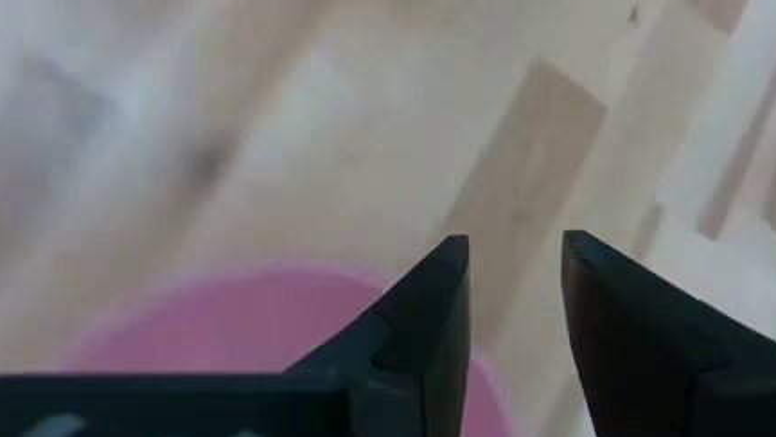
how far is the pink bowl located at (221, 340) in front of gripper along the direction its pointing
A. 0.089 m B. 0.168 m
A. 0.089 m
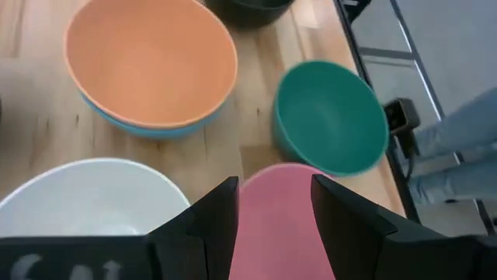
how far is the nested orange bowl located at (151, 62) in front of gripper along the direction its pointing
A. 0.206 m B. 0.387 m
A. 0.206 m
